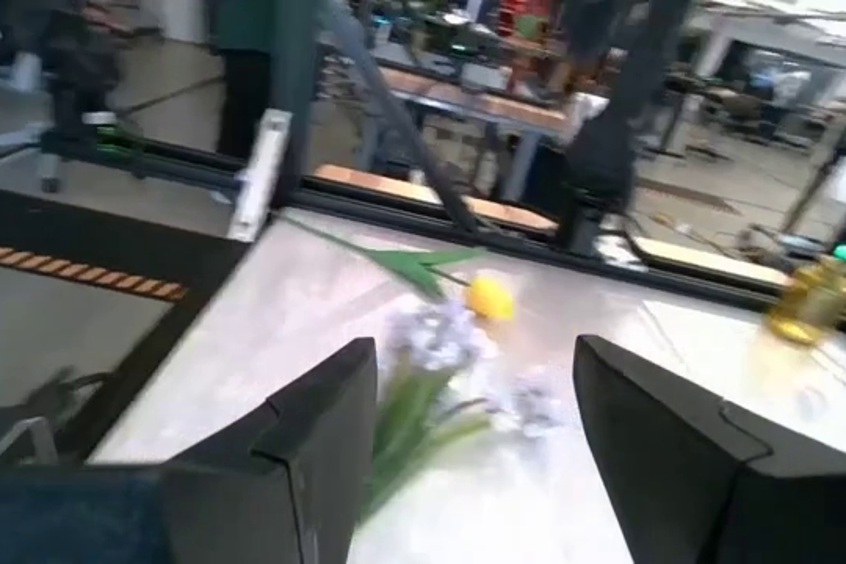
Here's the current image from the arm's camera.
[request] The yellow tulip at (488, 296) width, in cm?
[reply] 4.2 centimetres
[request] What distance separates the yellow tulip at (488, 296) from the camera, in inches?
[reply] 18.2 inches
